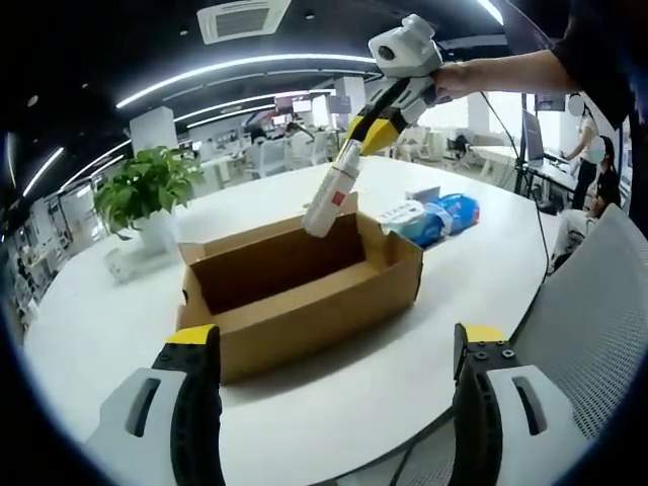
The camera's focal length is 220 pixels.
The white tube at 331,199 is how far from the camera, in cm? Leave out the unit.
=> 24.1
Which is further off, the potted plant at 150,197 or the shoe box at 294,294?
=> potted plant
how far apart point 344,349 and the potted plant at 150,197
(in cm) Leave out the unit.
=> 56.6
